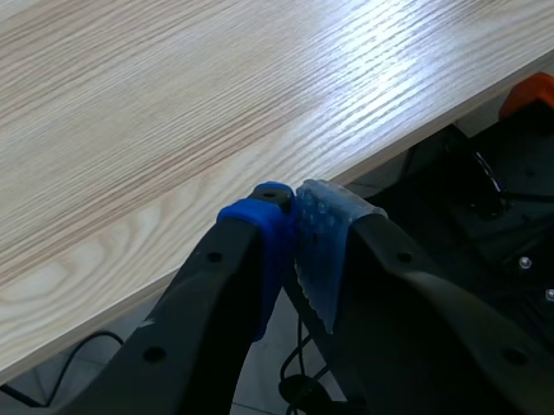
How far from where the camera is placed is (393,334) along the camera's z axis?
8.7 centimetres

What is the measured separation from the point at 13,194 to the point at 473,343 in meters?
0.243

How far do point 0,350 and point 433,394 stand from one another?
0.208 m

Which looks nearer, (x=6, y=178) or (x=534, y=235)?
(x=6, y=178)

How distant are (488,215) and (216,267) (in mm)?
396

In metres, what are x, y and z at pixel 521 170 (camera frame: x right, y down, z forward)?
(0.213, -0.033, 0.441)

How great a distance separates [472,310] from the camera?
75 millimetres

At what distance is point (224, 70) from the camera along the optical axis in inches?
10.14

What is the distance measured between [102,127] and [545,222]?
358mm

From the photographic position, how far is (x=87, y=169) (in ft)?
0.814

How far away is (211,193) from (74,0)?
0.163 metres

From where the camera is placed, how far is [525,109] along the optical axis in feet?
1.517

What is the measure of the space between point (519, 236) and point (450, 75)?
237 mm

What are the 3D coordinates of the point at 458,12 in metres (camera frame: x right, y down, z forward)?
(0.091, -0.099, 0.249)

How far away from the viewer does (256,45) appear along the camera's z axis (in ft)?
0.854

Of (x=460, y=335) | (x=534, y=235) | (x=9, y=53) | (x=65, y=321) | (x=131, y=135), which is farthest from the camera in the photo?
(x=534, y=235)

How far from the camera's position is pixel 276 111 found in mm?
244

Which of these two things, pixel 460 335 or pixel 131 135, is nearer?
pixel 460 335

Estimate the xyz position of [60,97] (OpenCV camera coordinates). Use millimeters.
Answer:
(-120, -61, 267)

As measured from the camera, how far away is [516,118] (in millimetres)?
460

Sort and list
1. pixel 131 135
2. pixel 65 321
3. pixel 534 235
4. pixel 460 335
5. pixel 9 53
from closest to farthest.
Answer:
pixel 460 335 → pixel 65 321 → pixel 131 135 → pixel 9 53 → pixel 534 235

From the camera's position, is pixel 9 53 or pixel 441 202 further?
pixel 441 202

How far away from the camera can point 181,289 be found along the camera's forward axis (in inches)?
3.18
